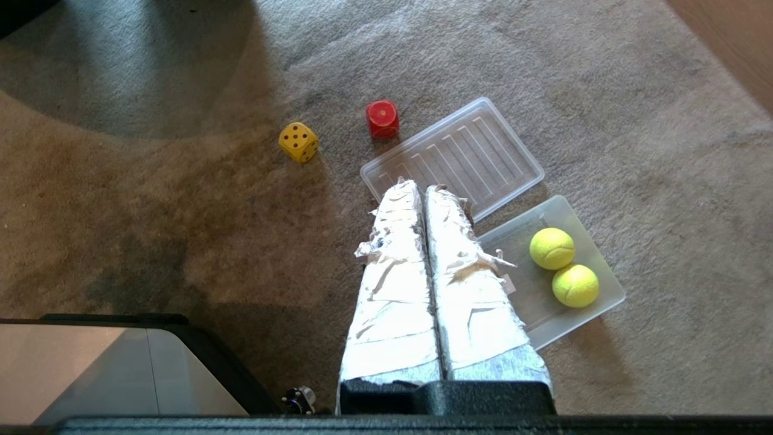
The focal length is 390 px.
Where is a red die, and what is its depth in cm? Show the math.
Pixel: (382, 110)
Opposite edges: (379, 101), (386, 137)
Size in pixels = √((386 - 379)² + (137 - 101)²) = 37 px
True size ≈ 6.1 cm
Distance = focal length · true size / size in pixels = 390 · 6.1 / 37 = 64.3 cm
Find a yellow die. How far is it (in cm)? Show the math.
Pixel: (299, 142)
Opposite edges: (285, 127), (313, 156)
Size in pixels = √((313 - 285)² + (156 - 127)²) = 40 px
True size ≈ 6.4 cm
Distance = focal length · true size / size in pixels = 390 · 6.4 / 40 = 62.4 cm
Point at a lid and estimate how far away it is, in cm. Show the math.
Pixel: (468, 154)
Opposite edges: (426, 128), (479, 219)
Size in pixels = √((479 - 426)² + (219 - 128)²) = 105 px
True size ≈ 18.6 cm
Distance = focal length · true size / size in pixels = 390 · 18.6 / 105 = 69.1 cm
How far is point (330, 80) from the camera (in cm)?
72.1
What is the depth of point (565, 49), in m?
0.735
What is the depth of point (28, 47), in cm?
74.0
